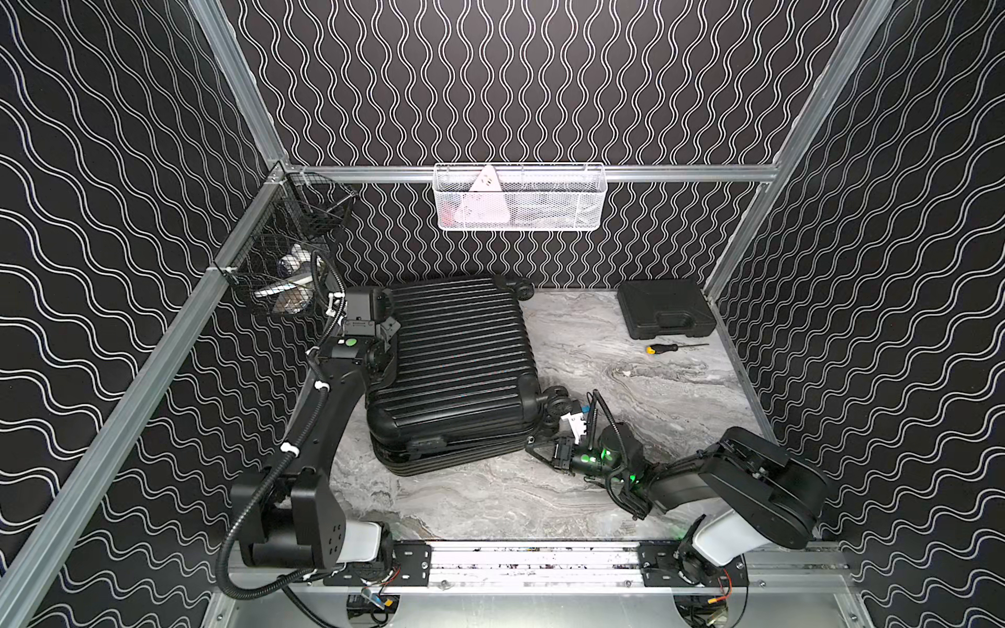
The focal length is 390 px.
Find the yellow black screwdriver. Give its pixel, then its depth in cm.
(654, 349), 106.2 cm
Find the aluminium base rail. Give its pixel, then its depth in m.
(594, 567), 0.771 m
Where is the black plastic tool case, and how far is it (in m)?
(674, 306), 1.098 m
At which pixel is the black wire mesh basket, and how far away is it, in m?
(277, 262), 0.850 m
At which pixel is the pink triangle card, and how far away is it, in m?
(486, 202), 0.875 m
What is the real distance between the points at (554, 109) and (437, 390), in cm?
66.2
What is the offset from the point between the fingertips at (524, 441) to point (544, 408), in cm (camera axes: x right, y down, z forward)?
3.7, -7.5, -3.7
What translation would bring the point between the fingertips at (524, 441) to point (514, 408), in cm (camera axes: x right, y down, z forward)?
-2.3, -7.9, -5.4
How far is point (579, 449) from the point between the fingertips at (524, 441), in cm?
11.7
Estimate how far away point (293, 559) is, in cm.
42.7
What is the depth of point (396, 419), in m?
0.741
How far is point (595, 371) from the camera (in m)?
1.042
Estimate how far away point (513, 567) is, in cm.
76.6
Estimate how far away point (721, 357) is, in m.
1.075
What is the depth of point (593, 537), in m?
0.793
